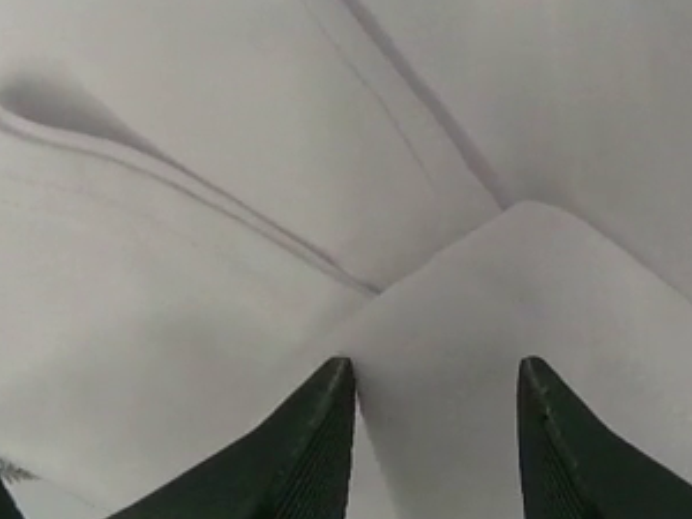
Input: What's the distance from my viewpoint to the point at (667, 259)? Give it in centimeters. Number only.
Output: 17.1
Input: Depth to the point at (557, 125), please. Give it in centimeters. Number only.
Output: 16.9
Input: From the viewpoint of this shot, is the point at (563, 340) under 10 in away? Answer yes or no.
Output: Yes
